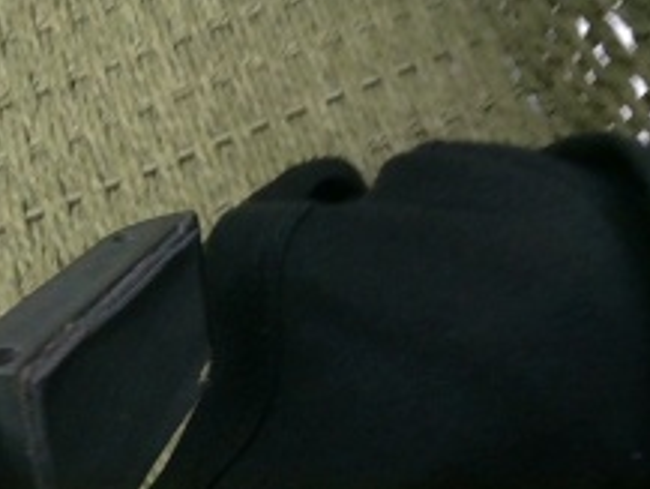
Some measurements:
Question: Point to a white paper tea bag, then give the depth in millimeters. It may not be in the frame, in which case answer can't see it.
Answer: can't see it

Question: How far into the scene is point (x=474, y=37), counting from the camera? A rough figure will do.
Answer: 222 mm.

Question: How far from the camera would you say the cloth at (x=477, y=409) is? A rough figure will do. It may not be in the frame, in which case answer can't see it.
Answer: 110 mm.

